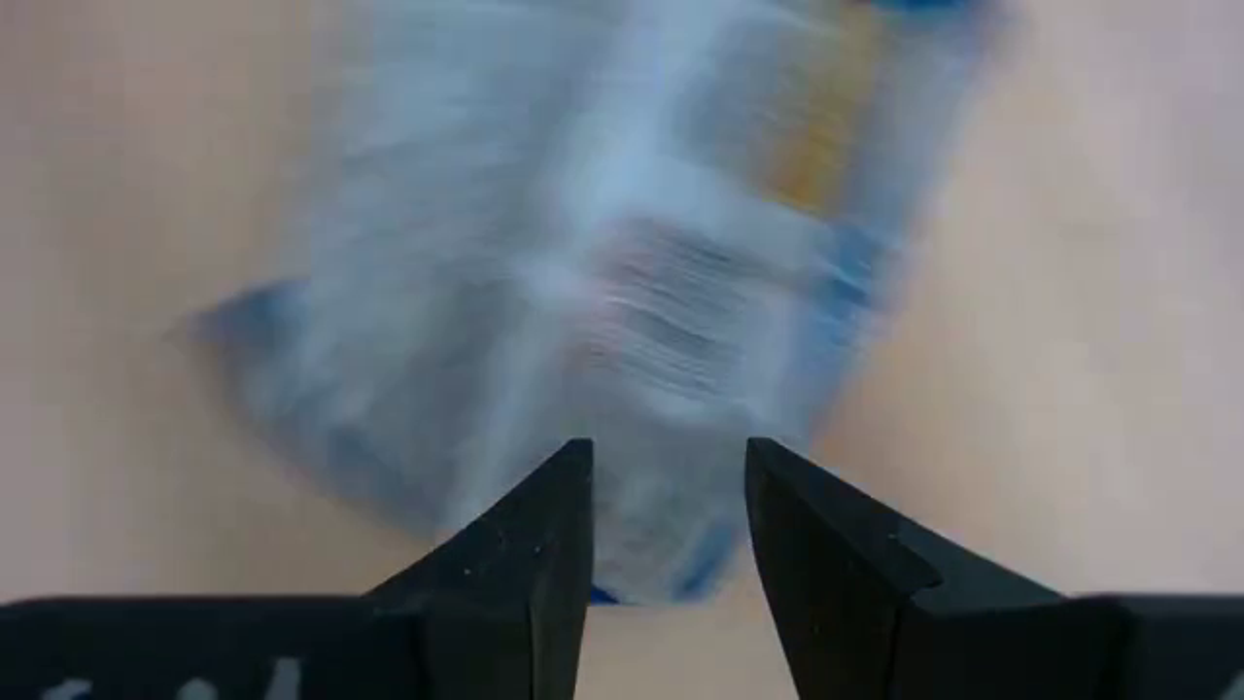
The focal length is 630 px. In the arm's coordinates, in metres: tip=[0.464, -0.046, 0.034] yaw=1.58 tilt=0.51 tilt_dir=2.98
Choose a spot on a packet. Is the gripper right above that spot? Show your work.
Packet: pixel (622, 253)
Where the gripper would land: (651, 458)
Error right in the picture ≈ -0.007 m
Error up in the picture ≈ 0.046 m
Picture right, in the arm's axes = (cos(yaw), sin(yaw)) = (cos(1.58), sin(1.58)) = (-0.009, 1.000)
Picture up, in the arm's axes = (-sin(yaw), cos(yaw)) = (-1.000, -0.009)
Move = error right × picture right + error up × picture up = -0.007 × (-0.009, 1.000) + 0.046 × (-1.000, -0.009) = (-0.046, -0.007) m
Goal = tip + move = (0.464, -0.046) + (-0.046, -0.007) = (0.418, -0.053) m
Length of the move = √((-0.046)² + (-0.007)²) = 0.047 m
Lined up (within 0.02 m)? 0.047 ≥ 0.02, so no
